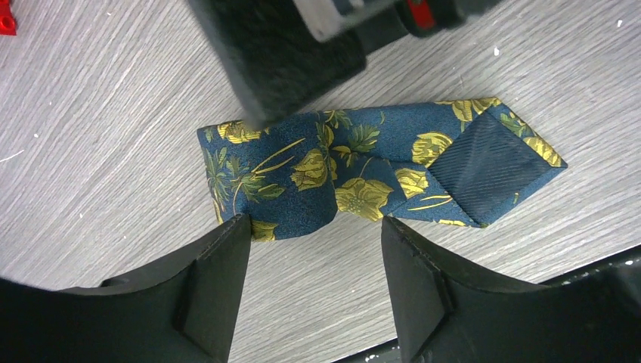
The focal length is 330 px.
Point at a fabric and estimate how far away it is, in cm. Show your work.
Position in the image: (441, 162)
Edge pixels: (208, 184), (559, 157)
Size in pixels = √((559 - 208)² + (184 - 157)²) = 352 px
True size ≈ 17.9 cm
Distance from the camera = focal length × true size / size in pixels = 330 × 17.9 / 352 = 16.8 cm
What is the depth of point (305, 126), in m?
0.149
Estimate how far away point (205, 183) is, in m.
0.232
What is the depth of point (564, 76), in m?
0.156
